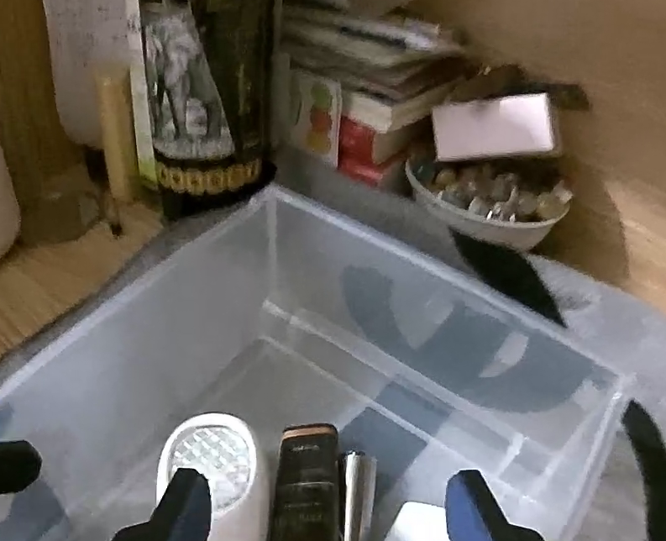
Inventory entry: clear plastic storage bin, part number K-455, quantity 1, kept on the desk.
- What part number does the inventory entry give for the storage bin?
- K-455
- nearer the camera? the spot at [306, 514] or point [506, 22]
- Pretty sure it's the spot at [306, 514].
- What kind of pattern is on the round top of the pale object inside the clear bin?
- It has a criss-cross, grid-like texture.
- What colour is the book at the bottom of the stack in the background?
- It is red.
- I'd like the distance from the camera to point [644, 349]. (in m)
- I'd say 0.268 metres.
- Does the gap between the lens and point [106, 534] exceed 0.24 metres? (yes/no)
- no
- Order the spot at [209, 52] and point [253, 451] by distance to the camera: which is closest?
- That would be point [253, 451].
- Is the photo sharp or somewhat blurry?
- It is somewhat blurry and grainy.
